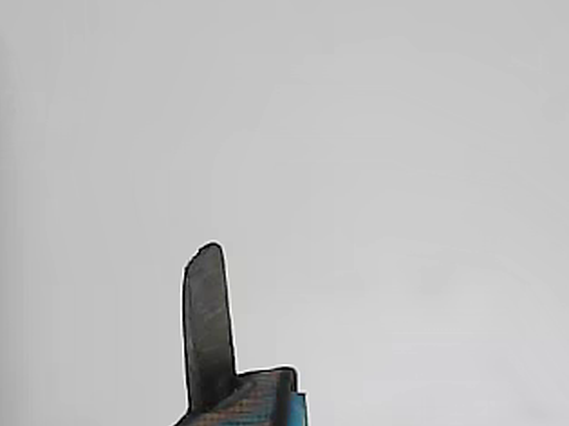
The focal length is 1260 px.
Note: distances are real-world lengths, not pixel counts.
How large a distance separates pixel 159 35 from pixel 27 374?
0.100 m

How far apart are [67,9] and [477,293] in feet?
0.465

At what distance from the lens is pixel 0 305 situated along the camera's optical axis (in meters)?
0.313

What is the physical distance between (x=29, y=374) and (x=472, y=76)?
137 mm

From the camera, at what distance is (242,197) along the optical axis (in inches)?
12.37

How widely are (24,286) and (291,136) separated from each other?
8.0 cm

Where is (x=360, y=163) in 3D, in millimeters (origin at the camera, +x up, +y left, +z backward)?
(12, -19, -313)

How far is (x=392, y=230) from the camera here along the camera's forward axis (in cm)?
30.4

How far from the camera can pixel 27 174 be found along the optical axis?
32.7cm

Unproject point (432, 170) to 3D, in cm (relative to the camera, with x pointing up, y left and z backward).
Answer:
(1.1, -3.7, -30.9)

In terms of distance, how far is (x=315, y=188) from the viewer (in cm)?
31.2

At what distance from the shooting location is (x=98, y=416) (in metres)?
0.298

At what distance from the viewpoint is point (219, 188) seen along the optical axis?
1.037 ft

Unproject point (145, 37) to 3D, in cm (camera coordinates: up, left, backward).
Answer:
(4.8, 3.9, -33.7)

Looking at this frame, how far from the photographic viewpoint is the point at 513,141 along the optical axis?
30.9 cm

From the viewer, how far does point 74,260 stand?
315 mm

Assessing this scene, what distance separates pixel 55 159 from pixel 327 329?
88mm

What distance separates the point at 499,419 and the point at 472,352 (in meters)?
0.018
